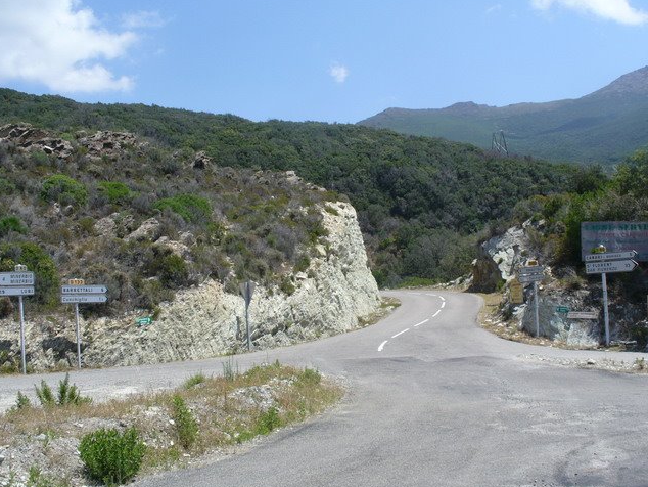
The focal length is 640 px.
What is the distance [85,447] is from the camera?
7.39m

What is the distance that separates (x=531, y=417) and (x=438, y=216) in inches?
2091

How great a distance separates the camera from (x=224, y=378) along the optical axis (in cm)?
1248

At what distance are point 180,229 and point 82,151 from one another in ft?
41.5

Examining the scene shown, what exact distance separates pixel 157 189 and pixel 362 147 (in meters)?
48.1

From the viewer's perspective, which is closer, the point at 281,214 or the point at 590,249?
the point at 590,249

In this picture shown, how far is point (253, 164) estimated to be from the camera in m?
58.1

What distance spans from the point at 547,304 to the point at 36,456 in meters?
18.0

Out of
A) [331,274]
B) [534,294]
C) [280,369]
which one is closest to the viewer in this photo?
[280,369]

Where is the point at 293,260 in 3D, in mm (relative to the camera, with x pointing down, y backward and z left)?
(701, -26737, 1256)

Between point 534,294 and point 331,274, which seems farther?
point 331,274

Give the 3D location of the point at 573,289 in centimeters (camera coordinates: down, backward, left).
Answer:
(158, -2232, -872)

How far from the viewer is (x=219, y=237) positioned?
25.8 meters

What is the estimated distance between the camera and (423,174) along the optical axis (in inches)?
2595

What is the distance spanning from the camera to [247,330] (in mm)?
20677

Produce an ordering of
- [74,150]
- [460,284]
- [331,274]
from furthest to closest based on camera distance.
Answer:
[460,284], [74,150], [331,274]

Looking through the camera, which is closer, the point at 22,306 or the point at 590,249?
the point at 22,306

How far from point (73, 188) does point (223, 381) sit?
60.3 ft

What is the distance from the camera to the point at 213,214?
28.2 meters

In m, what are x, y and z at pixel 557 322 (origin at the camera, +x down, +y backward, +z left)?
(2.58, -20.87, -7.61)

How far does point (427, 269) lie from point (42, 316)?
1474 inches

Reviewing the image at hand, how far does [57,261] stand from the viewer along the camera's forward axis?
21.7 metres

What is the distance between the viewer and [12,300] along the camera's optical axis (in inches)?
747
